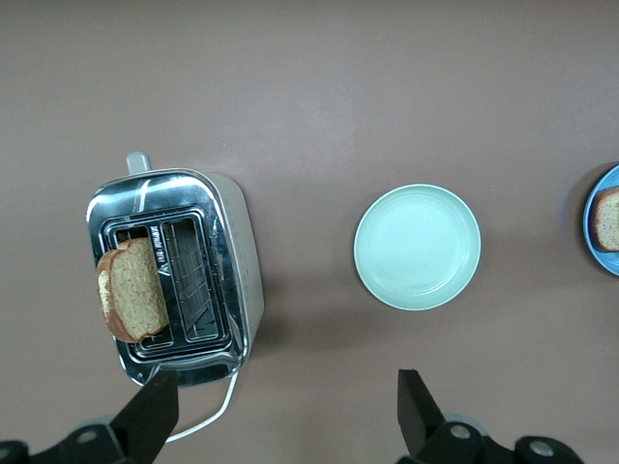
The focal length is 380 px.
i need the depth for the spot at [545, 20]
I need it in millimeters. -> Around 560 millimeters
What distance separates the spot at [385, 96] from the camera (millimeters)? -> Around 570 millimeters
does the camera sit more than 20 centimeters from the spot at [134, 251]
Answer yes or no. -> Yes
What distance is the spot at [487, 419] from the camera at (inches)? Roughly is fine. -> Around 25 inches
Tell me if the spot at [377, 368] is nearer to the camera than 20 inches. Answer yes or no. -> No
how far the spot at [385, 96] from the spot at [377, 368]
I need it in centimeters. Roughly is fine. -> Around 44 centimeters
